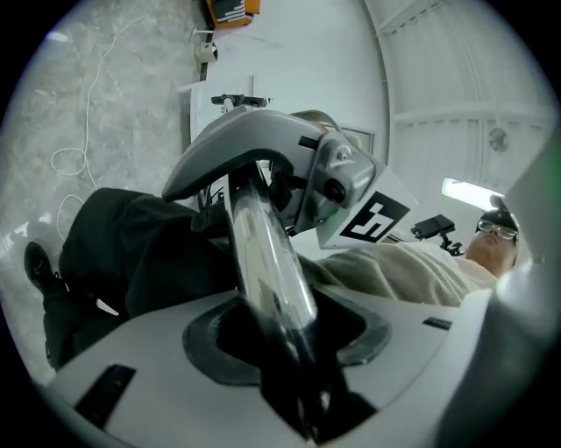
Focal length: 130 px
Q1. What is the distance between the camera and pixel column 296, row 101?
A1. 1.280 m

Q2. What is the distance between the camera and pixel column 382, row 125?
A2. 1.489 m

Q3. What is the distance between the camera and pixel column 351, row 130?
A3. 1.614 m

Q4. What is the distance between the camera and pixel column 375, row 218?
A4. 0.108 m

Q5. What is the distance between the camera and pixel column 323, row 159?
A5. 0.091 m

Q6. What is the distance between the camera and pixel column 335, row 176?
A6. 0.090 m

